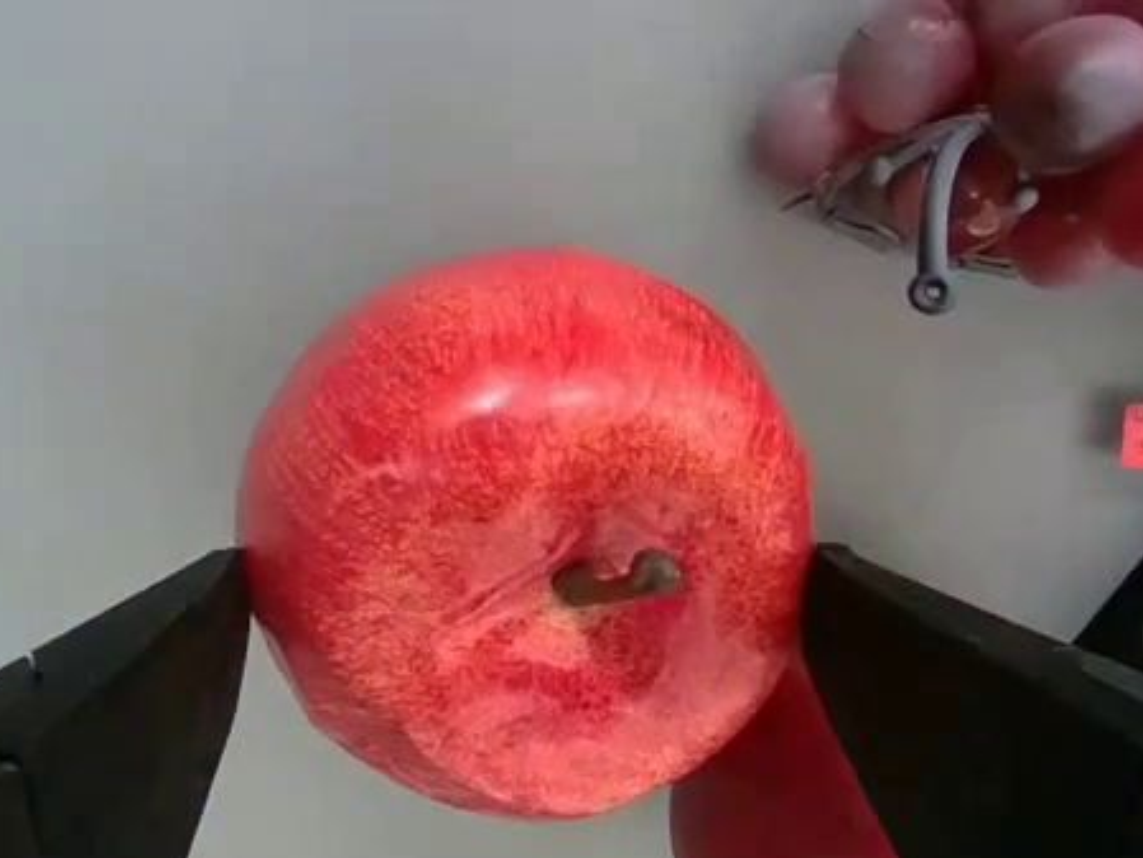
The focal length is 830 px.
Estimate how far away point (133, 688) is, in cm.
7.4
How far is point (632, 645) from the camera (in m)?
0.10
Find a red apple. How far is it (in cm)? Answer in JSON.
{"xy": [523, 520], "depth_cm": 8.9}
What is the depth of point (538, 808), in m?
0.10
